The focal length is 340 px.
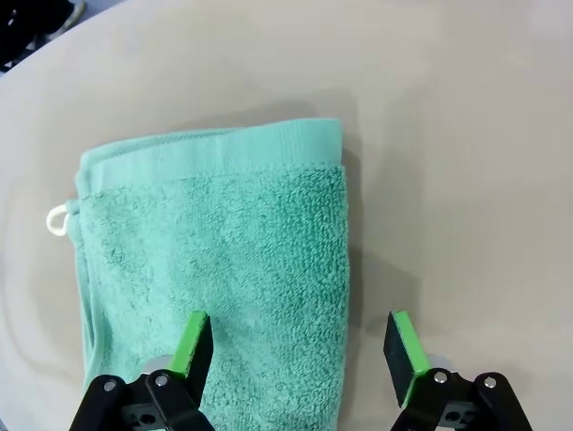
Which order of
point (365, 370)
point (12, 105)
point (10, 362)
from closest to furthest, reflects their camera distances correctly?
1. point (365, 370)
2. point (12, 105)
3. point (10, 362)

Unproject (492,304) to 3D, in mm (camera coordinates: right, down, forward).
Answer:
(95, 40, 134)

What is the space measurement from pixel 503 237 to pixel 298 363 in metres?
0.104

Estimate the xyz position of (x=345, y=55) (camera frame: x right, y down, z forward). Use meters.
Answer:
(0.026, -0.072, 0.140)

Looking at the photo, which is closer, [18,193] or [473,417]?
[473,417]

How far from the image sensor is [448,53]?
0.125 m

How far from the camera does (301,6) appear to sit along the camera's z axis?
143 mm

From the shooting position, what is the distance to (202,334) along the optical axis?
0.121m

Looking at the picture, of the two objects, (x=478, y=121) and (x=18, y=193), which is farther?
(x=18, y=193)

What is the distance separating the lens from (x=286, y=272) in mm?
131

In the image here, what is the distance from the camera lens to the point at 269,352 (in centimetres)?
13.3

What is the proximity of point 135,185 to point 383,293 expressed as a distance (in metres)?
0.131

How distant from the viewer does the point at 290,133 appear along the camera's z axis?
125mm

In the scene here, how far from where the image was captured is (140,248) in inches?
6.18

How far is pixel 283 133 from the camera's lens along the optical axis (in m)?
0.126

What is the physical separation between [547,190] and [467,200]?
1.56 inches

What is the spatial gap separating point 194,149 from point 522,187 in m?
0.144

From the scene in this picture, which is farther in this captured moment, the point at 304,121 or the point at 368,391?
the point at 368,391

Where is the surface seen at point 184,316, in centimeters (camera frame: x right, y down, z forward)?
(-4.7, 4.6, 14.7)

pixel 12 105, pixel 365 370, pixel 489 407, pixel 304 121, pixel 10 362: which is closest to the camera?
pixel 489 407

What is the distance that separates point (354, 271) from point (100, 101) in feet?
0.613

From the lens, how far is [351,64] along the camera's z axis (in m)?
0.140

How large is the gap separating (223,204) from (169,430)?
3.46 inches
